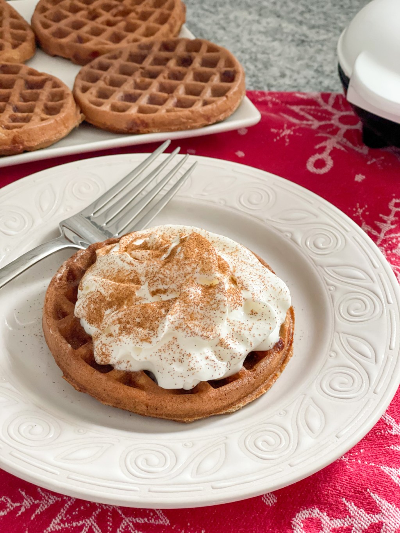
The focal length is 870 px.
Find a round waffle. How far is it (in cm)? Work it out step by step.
Position in the image: (141, 382)
Edges: (42, 324), (260, 394)
Size in pixels = √((260 - 42)² + (394 - 324)²) = 229 px
Real size ≈ 8.6 cm
Depth = focal length · real size / size in pixels = 870 · 8.6 / 229 = 32.7 cm
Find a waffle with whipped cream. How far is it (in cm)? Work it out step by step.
Position in the image: (168, 324)
Edges: (45, 313), (292, 332)
Size in pixels = √((292 - 45)² + (332 - 313)²) = 248 px
Real size ≈ 9.4 cm
Depth = focal length · real size / size in pixels = 870 · 9.4 / 248 = 33.0 cm
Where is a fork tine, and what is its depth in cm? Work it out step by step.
Position in the image: (122, 182)
Edges: (83, 215), (169, 141)
Size in pixels = √((169 - 83)² + (215 - 141)²) = 113 px
Real size ≈ 5.3 cm
Depth = focal length · real size / size in pixels = 870 · 5.3 / 113 = 40.8 cm
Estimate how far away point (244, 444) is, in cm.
30.2
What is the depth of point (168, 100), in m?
0.469
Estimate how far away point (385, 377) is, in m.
0.322
